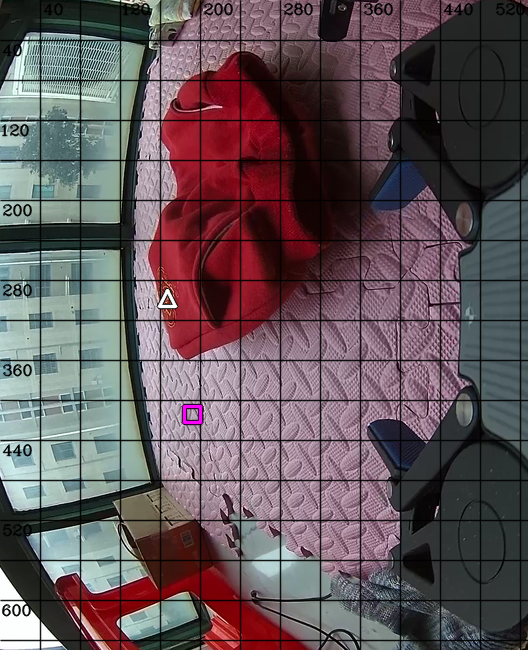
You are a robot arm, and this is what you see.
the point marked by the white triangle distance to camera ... 0.31 m
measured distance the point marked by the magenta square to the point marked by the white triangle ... 0.21 m
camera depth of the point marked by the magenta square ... 0.46 m
